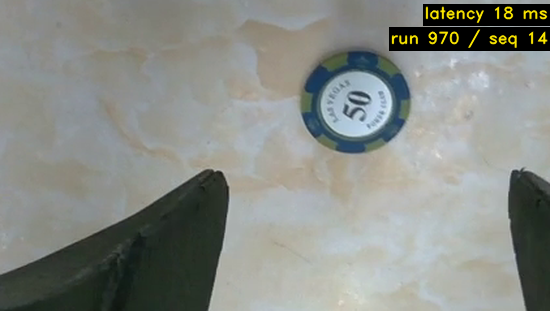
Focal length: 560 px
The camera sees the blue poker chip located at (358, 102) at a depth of twenty centimetres.
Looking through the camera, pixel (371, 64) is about nineteen centimetres away.
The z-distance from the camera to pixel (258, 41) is nineteen centimetres.
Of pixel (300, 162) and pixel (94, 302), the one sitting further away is pixel (300, 162).
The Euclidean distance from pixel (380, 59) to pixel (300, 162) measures five centimetres.
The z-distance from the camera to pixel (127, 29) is nineteen centimetres.
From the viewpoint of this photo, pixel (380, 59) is nineteen centimetres away.
